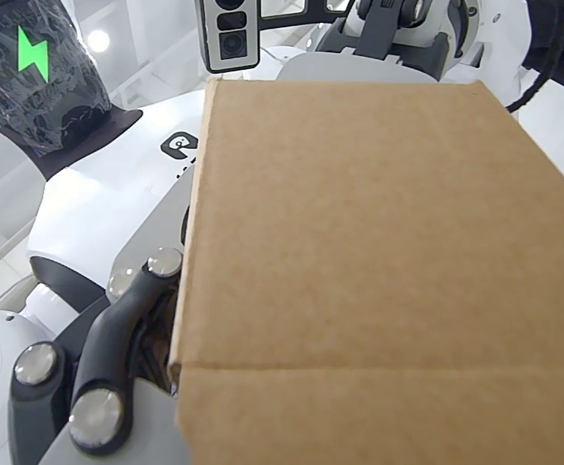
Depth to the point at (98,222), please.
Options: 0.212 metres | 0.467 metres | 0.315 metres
0.315 metres
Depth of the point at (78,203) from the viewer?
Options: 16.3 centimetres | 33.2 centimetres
33.2 centimetres
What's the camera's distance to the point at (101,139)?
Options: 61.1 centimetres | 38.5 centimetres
38.5 centimetres
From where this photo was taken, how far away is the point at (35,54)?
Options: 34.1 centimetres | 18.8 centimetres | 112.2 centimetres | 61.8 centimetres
34.1 centimetres
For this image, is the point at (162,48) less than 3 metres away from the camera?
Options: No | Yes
No
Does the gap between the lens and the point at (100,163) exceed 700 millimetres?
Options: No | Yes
No
